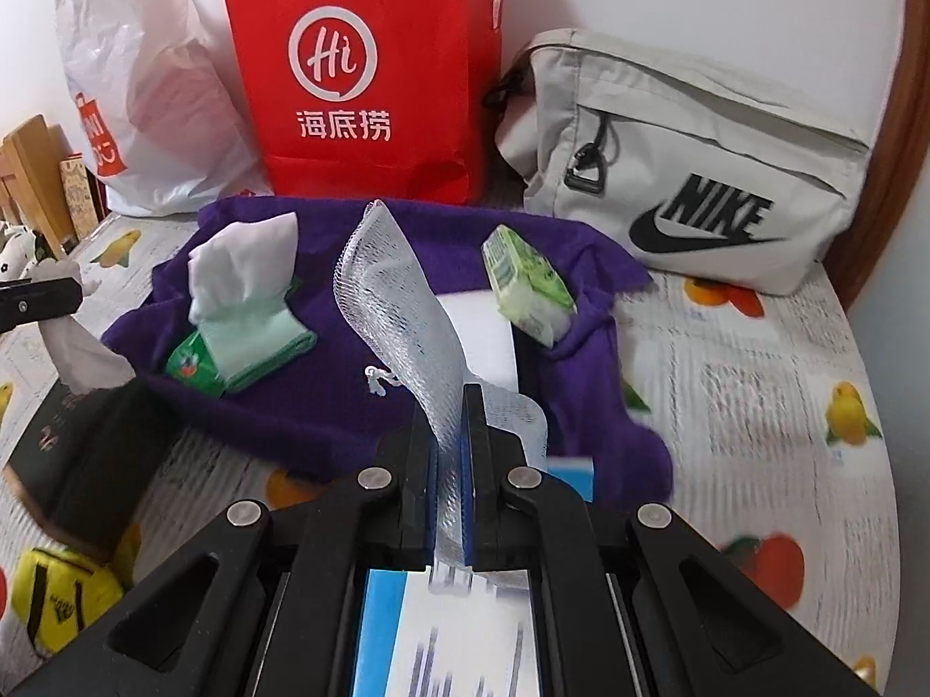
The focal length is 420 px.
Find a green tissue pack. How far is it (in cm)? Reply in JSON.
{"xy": [528, 274], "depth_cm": 24.3}
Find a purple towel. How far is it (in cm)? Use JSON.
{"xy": [277, 404], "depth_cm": 24.3}
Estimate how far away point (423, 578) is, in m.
0.128
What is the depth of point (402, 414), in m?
0.239
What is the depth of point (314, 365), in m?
0.265
